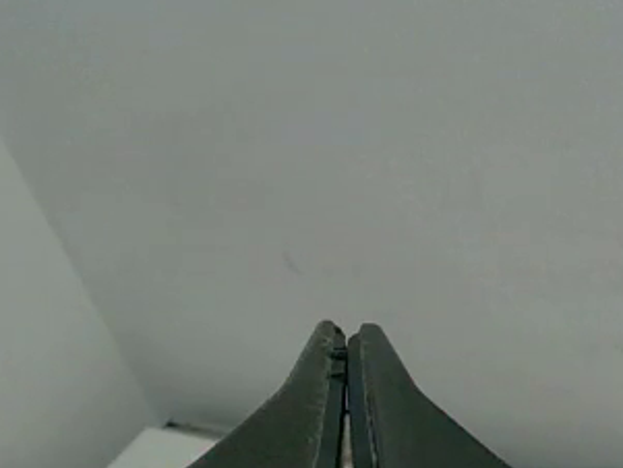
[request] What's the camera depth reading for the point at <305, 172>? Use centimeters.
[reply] Approximately 70.9 centimetres.
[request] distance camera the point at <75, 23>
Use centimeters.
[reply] Looks like 76.9 centimetres.
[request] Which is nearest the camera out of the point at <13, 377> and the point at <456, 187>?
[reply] It's the point at <456, 187>.
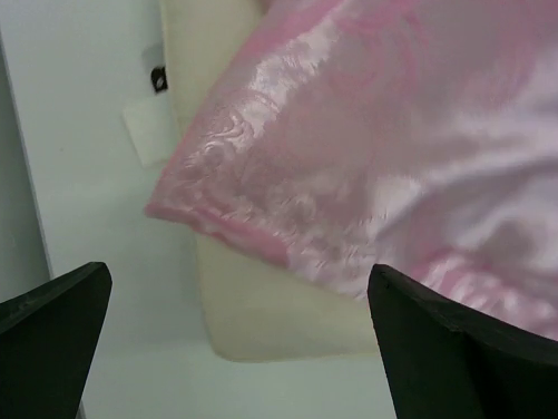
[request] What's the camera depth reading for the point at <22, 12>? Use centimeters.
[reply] Approximately 36.0 centimetres.
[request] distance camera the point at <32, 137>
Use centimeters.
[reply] Looks like 37.2 centimetres.
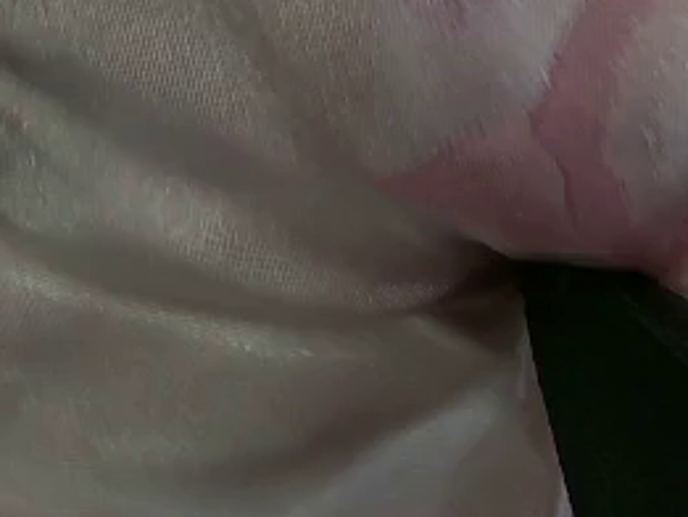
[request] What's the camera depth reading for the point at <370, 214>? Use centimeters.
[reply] Approximately 14.3 centimetres.
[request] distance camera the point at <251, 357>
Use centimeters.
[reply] Looks like 15.3 centimetres.
